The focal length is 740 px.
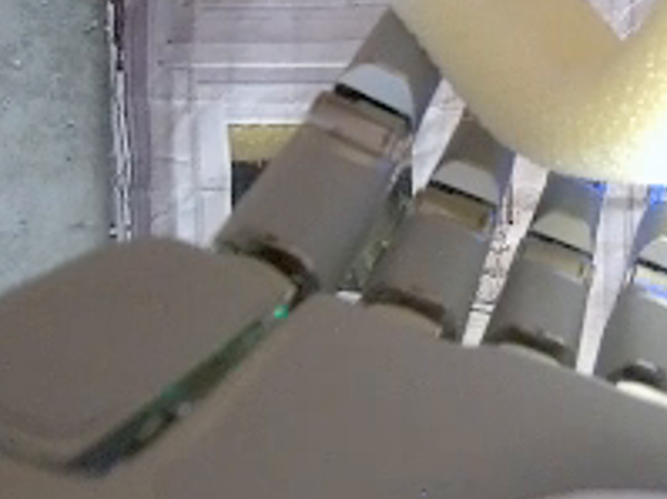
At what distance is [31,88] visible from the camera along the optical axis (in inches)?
26.56

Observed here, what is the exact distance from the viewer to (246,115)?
24.06 inches

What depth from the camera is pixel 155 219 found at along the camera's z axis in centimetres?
67.9

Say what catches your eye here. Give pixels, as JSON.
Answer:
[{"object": "sponge", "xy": [611, 58]}]

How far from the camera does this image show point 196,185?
0.650 m

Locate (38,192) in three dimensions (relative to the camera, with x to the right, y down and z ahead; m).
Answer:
(-0.209, -0.045, 0.691)

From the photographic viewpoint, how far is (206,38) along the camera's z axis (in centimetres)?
61.6

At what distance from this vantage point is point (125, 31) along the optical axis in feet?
2.167

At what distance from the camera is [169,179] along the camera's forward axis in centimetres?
66.3

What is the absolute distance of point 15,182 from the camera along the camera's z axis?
0.677 meters
